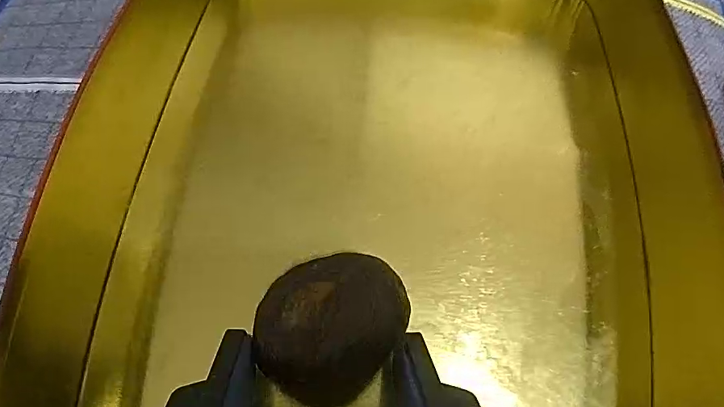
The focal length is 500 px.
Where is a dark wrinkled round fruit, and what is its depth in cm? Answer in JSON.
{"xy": [329, 323], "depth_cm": 10.8}
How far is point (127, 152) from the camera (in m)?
0.15
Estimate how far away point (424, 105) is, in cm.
17.4
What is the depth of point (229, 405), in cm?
9.1
